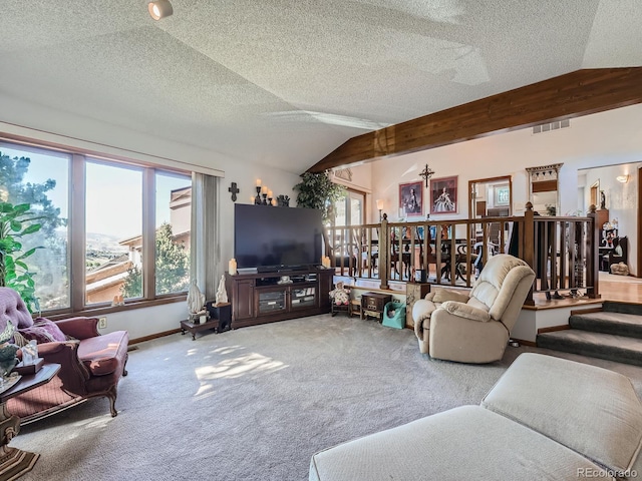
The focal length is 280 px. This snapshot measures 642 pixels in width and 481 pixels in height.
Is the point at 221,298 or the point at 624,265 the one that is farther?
the point at 624,265

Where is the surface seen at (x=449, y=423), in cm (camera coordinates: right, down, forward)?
(55, 79, 121)

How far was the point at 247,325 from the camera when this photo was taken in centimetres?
415

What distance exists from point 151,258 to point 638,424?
448 centimetres

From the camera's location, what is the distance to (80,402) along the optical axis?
204 centimetres

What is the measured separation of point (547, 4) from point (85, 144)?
4.36m

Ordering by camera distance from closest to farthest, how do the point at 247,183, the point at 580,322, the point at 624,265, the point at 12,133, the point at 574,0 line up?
the point at 574,0
the point at 12,133
the point at 580,322
the point at 247,183
the point at 624,265

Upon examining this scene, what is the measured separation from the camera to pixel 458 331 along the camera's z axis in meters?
2.82

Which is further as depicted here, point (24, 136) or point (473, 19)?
point (24, 136)

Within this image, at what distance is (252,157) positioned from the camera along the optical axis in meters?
4.72

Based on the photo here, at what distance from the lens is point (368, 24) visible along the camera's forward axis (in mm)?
2184

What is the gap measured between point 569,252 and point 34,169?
21.3 ft

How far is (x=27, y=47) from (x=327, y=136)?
340cm

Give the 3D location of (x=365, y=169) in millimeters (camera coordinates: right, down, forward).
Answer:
(1237, -1960, 7828)

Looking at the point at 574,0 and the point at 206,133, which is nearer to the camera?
the point at 574,0

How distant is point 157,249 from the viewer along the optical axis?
12.8ft

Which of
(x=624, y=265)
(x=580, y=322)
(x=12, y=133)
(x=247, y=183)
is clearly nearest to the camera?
(x=12, y=133)

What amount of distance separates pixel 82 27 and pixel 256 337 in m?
3.41

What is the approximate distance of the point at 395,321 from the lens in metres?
4.07

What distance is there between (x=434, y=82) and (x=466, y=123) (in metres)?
0.86

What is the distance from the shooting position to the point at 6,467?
4.96 ft

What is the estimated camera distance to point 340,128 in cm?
440

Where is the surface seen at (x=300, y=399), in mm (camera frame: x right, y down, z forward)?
(-162, 1251, 2223)
